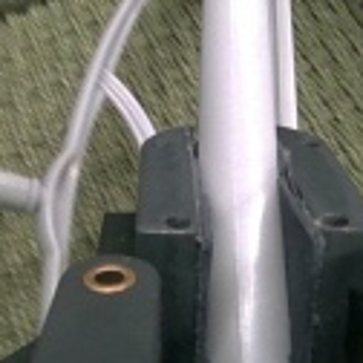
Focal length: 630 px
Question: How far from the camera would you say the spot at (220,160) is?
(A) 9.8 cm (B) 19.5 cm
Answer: (A)

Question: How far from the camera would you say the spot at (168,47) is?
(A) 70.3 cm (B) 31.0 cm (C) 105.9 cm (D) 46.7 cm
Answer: (B)

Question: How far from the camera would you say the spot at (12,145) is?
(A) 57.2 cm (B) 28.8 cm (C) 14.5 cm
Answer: (B)

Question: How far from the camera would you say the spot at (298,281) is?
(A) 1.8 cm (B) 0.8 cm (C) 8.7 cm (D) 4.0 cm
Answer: (C)

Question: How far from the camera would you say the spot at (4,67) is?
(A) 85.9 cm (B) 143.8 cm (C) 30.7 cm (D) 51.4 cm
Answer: (C)

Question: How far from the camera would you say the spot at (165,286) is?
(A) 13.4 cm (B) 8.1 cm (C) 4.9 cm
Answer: (B)

